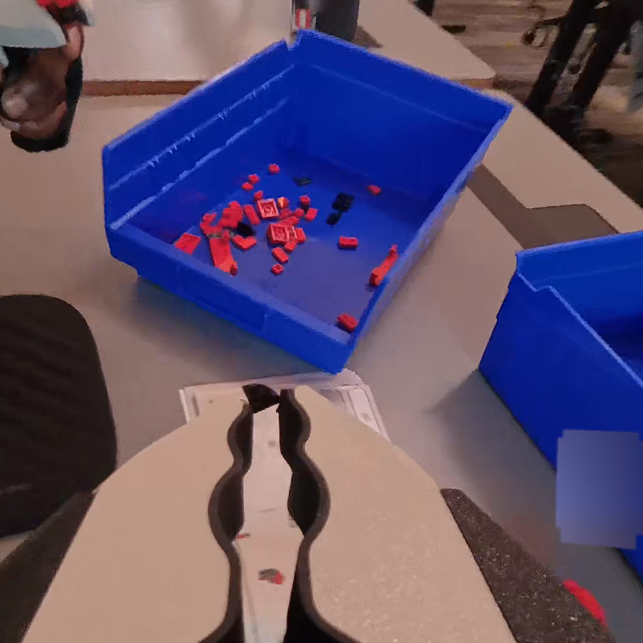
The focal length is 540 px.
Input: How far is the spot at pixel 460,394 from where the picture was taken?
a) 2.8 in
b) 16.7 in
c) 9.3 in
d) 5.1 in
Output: b)
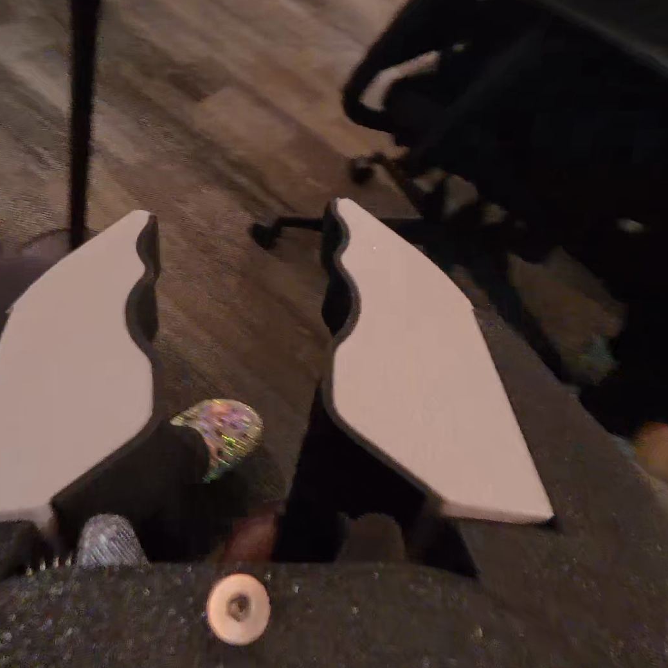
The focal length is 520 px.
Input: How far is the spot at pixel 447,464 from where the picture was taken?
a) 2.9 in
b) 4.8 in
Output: a)
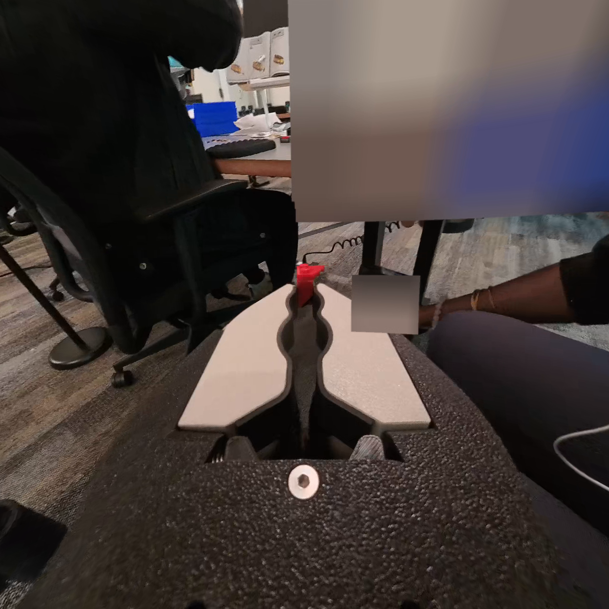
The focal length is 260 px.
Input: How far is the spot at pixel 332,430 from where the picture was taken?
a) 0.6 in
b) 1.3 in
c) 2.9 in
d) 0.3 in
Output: c)
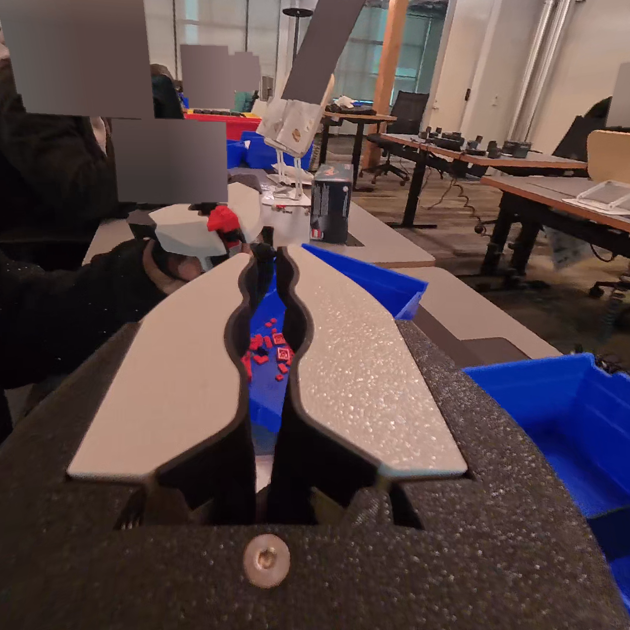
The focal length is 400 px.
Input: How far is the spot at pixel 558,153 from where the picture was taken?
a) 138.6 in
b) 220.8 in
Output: a)
